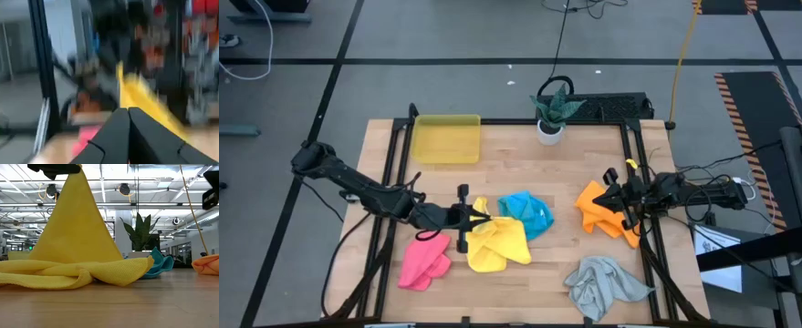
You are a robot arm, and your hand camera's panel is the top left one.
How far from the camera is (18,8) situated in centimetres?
456.1

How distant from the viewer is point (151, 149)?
0.237ft

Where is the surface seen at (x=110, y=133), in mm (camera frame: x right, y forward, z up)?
(0, 80, -15)

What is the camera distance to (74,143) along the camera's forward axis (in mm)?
728

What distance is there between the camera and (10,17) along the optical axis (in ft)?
15.076

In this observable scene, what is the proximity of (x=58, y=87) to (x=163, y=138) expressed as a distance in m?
0.728

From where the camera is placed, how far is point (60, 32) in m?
4.709

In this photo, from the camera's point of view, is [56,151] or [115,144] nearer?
[115,144]

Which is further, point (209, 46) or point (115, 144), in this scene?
point (209, 46)

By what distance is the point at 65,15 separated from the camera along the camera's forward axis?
15.220 ft

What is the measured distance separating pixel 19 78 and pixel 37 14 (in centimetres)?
429.8

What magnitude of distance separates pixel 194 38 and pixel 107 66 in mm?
1332

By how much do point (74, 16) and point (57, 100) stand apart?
403.2 cm

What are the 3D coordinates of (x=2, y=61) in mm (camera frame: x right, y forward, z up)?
(-1872, 4759, 351)

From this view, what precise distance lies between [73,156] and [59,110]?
186mm

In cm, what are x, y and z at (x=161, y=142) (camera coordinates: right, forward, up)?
(1.4, 7.5, -1.6)

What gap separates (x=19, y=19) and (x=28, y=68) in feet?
2.741

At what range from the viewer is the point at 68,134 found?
80.1 cm

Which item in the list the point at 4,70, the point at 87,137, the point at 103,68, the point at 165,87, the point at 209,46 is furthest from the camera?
the point at 4,70

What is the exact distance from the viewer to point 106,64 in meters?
0.452

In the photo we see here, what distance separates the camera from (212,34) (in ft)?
5.400

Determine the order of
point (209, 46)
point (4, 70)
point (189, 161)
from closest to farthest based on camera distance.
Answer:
point (189, 161)
point (209, 46)
point (4, 70)

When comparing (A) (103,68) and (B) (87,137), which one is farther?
(B) (87,137)
